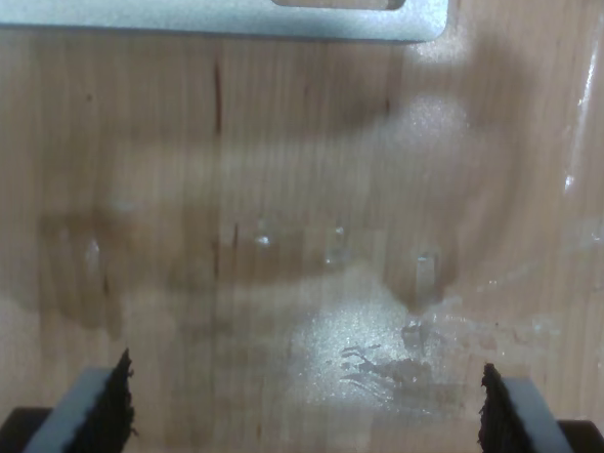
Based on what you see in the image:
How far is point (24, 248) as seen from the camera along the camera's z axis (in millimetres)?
153

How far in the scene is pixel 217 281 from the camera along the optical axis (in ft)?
0.52

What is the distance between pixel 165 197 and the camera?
153mm

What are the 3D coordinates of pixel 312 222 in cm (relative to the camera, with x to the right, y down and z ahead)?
(0.3, -0.1, 15.7)

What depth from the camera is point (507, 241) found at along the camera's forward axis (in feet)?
0.54

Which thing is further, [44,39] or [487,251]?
[487,251]

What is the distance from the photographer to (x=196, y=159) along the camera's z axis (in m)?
0.15

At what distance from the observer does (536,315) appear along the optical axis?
0.17 meters

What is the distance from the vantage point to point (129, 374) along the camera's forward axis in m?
0.16

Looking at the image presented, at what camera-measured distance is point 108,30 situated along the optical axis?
0.14m

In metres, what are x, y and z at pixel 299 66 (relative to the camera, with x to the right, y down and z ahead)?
(-0.001, -0.038, 0.148)

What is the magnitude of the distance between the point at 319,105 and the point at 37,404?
0.10 metres

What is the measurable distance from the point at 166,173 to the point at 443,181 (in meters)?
0.07

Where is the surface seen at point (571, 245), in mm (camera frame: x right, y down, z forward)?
(71, 5, 165)

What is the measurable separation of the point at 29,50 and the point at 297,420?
4.48 inches

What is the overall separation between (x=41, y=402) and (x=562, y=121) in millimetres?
151

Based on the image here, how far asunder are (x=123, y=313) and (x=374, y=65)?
0.287ft

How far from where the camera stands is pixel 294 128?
151 millimetres

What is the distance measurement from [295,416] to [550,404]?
0.235 ft

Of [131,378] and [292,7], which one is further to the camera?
[131,378]

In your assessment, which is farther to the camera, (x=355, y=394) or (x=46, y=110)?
(x=355, y=394)
